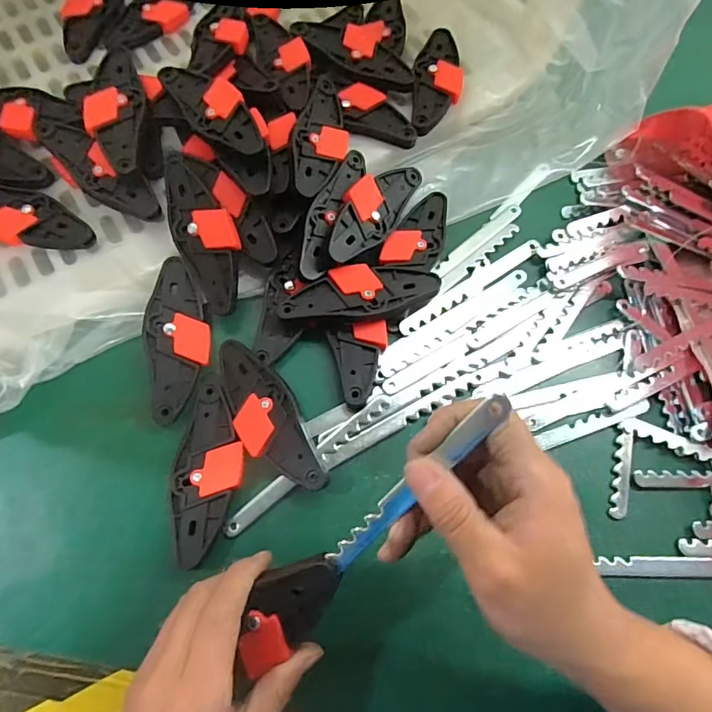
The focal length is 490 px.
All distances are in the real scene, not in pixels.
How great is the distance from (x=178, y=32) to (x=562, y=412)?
1.621 ft

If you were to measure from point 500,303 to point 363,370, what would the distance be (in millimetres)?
130

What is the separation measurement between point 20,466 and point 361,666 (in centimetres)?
27.9

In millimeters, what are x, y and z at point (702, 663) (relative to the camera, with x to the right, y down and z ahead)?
(163, 144, 229)

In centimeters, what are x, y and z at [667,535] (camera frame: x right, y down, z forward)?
(22.2, 12.8, 34.7)

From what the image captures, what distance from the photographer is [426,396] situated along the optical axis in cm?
37.3

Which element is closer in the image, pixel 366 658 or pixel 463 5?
pixel 366 658

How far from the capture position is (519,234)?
0.425m

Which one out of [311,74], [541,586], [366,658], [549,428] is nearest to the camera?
[541,586]

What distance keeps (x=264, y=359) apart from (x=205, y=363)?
0.044m

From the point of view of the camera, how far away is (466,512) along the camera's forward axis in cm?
22.0

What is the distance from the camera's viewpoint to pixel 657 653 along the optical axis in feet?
0.742

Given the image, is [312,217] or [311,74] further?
[311,74]

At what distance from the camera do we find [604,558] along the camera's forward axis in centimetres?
34.0

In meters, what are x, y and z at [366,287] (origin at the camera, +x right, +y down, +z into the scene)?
(0.008, -0.053, 0.380)

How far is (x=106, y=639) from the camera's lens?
1.024ft

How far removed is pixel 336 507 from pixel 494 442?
15.9 cm

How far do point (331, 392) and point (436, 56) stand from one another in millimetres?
332

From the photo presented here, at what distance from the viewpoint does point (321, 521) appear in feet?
1.133

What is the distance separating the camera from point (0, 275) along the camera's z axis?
0.383 metres

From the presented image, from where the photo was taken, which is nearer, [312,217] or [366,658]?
[366,658]

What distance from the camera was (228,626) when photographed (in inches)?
9.83

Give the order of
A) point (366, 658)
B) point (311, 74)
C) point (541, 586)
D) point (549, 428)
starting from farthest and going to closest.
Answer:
point (311, 74)
point (549, 428)
point (366, 658)
point (541, 586)
